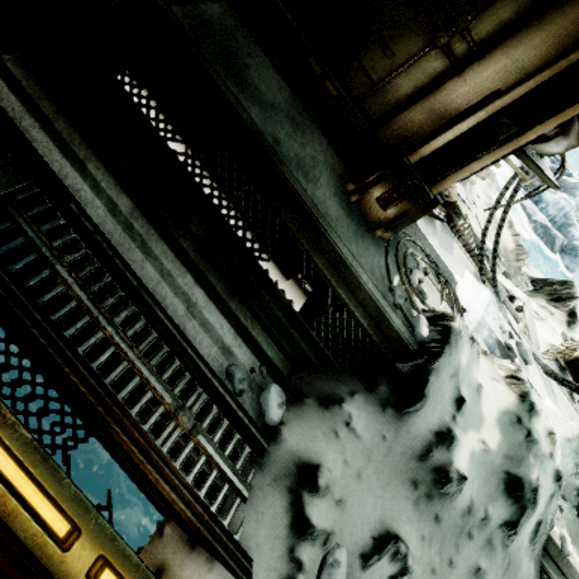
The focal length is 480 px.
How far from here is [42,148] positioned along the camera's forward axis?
2073 mm

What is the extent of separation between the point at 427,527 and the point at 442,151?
214 centimetres

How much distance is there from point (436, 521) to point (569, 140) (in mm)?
2536

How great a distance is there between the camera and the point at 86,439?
6.04 ft

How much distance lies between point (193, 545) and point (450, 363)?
173cm

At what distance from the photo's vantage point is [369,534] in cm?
242

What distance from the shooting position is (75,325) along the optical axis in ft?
6.16

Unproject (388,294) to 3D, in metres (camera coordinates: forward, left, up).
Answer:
(2.97, -0.59, -0.01)

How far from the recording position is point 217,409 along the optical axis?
225 centimetres

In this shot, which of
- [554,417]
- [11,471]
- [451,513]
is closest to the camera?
[11,471]

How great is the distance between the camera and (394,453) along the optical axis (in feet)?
8.72

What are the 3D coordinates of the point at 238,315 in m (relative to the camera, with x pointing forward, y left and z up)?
(2.61, 0.28, -0.13)

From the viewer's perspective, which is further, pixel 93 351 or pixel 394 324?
pixel 394 324

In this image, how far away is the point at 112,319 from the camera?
201 centimetres

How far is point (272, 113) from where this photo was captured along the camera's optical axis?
9.30 feet

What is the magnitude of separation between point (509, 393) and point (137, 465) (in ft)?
7.80

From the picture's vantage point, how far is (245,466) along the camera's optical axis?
7.44 feet

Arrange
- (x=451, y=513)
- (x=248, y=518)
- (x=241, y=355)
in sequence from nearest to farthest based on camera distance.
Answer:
(x=248, y=518) < (x=241, y=355) < (x=451, y=513)

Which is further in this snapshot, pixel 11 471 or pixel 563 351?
pixel 563 351

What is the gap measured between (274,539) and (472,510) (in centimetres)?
124

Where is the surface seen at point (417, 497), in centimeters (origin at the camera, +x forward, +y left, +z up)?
(264, -64, -105)

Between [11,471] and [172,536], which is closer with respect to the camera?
[11,471]

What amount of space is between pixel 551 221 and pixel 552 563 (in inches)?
511
